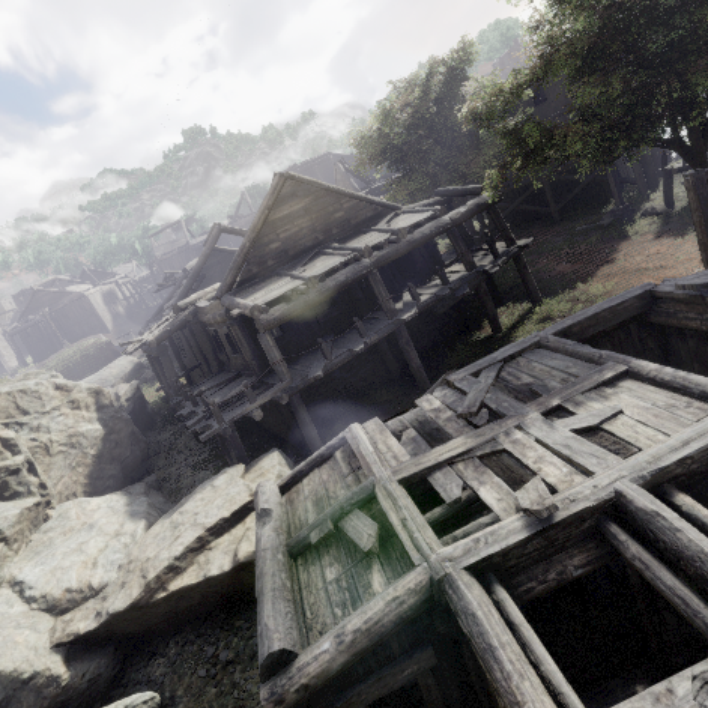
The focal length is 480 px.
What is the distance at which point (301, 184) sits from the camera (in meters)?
17.9

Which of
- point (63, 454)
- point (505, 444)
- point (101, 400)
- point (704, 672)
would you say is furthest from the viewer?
point (101, 400)

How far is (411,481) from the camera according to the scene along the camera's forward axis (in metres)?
7.60

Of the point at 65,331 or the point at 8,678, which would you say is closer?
the point at 8,678

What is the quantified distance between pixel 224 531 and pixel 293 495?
106 inches

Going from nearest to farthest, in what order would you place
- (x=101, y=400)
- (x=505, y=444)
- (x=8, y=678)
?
(x=505, y=444) → (x=8, y=678) → (x=101, y=400)

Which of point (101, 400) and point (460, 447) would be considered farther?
point (101, 400)

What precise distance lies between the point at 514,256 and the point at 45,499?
758 inches

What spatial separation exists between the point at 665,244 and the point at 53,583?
2519 cm

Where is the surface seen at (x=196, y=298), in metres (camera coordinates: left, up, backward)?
(7.06, 2.48, -20.88)

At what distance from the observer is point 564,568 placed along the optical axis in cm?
568

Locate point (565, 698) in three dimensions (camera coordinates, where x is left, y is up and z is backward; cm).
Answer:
(-184, -301, -438)

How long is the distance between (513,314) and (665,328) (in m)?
10.3

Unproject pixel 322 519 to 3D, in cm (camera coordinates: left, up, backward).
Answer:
(53, -266, -773)

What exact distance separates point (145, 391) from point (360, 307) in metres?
20.1

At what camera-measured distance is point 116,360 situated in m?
39.2

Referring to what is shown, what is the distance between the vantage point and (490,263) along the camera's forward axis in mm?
19431

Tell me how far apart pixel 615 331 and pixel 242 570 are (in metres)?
10.3

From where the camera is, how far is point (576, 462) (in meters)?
6.45

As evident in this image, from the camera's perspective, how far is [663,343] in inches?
430

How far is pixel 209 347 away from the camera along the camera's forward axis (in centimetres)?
2068

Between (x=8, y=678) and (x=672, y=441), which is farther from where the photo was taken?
(x=8, y=678)

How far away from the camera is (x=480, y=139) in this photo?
93.2 ft
